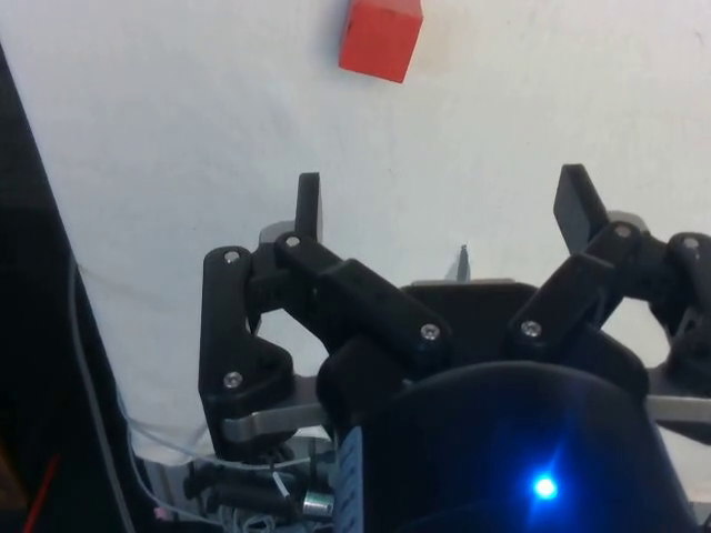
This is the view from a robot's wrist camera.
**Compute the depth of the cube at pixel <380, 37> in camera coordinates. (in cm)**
47.2

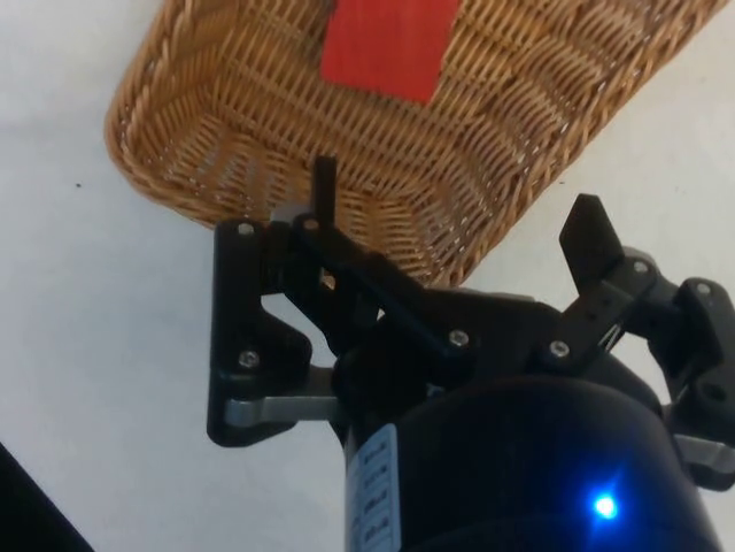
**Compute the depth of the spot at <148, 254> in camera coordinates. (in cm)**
43.7

